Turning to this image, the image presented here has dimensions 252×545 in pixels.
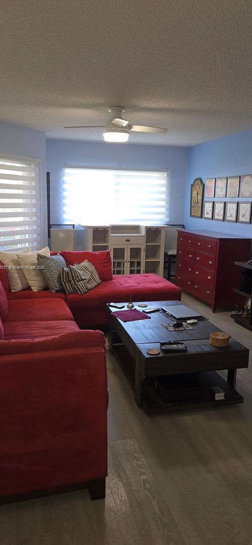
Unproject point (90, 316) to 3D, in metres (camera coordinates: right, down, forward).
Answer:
(-0.37, 0.46, 3.96)

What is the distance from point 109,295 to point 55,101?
1989mm

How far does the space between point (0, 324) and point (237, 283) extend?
334 centimetres

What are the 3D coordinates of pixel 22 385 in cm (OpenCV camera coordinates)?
(-46, 50, 169)

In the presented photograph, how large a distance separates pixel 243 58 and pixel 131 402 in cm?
245

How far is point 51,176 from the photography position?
619 centimetres

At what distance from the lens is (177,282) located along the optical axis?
6.08 m

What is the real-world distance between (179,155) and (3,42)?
4.81 meters

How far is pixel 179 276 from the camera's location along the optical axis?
602cm

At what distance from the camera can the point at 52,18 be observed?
1979 mm

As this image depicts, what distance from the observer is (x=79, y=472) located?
71.4 inches

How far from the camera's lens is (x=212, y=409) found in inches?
104

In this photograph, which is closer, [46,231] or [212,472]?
[212,472]

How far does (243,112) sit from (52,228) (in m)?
3.49

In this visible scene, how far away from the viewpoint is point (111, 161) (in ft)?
21.2

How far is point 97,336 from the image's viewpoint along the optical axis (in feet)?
6.02

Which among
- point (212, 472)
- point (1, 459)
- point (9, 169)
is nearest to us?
point (1, 459)

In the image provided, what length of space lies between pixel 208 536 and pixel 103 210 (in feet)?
17.8

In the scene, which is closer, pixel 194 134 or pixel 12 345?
pixel 12 345

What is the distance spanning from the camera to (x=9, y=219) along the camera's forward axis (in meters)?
5.33

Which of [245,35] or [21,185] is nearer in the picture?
[245,35]

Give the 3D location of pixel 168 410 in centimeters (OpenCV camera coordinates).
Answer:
(28, 93, 258)

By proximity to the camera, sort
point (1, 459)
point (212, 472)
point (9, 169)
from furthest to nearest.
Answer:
point (9, 169), point (212, 472), point (1, 459)
